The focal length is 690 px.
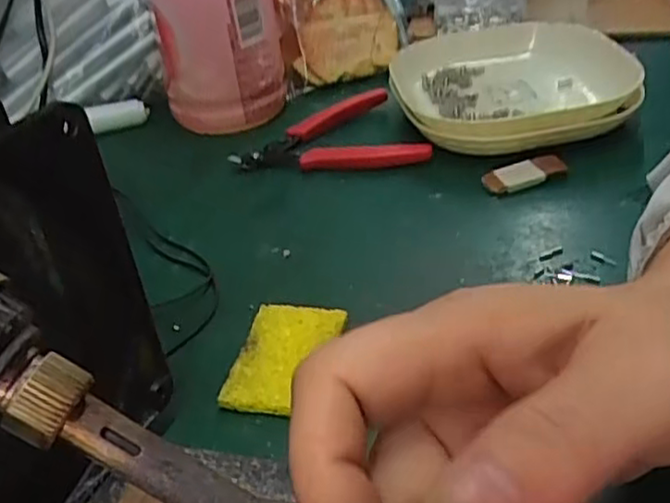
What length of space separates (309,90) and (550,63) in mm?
169

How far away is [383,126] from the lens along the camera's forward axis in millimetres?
457

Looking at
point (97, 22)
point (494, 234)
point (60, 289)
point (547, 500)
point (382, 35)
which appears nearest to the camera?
point (547, 500)

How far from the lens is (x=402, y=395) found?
0.494 ft

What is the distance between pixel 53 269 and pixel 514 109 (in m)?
0.300

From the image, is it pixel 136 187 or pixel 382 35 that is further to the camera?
pixel 382 35

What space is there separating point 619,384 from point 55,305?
0.171 metres

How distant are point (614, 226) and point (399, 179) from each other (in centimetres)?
11.8

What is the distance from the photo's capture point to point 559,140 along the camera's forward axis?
0.393m

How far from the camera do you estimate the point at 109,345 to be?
0.235m

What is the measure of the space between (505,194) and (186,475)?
293 millimetres

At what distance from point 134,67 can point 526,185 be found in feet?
0.934

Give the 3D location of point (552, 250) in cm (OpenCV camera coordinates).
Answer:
(10.2, -0.1, 32.6)

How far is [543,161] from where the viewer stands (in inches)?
14.95

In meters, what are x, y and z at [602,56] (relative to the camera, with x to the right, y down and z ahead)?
(0.178, -0.130, 0.461)

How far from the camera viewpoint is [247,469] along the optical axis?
230 mm

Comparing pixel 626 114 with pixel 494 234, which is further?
pixel 626 114

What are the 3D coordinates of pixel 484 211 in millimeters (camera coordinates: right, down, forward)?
(78, -21, 362)

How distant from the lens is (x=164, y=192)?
40.1 centimetres

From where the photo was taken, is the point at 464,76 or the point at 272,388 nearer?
the point at 272,388

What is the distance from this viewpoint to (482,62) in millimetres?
473

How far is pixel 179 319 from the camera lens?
1.016 ft

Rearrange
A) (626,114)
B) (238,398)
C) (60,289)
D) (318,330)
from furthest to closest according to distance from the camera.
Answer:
(626,114) > (318,330) > (238,398) > (60,289)
